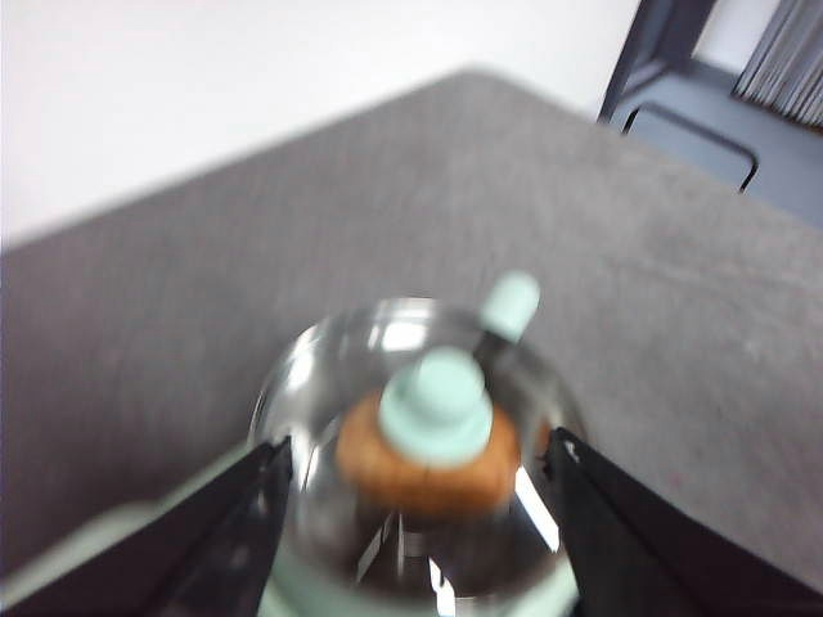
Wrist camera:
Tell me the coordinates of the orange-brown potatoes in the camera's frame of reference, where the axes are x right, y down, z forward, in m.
(0.001, 0.071, 0.253)
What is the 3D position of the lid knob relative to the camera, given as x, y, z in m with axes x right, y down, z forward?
(0.006, 0.038, 0.230)
